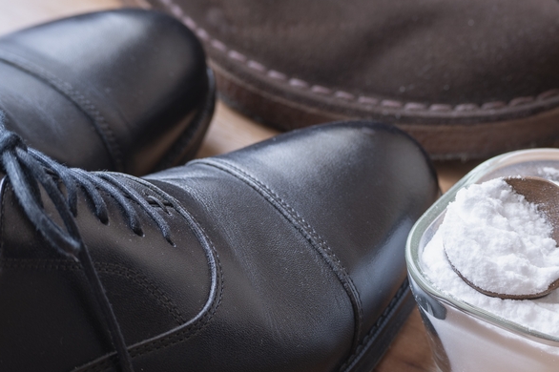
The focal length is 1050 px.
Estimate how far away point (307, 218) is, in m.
0.402
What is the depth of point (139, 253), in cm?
35.3
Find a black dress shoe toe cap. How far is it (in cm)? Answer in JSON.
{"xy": [348, 198], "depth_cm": 41.4}
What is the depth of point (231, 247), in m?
0.380
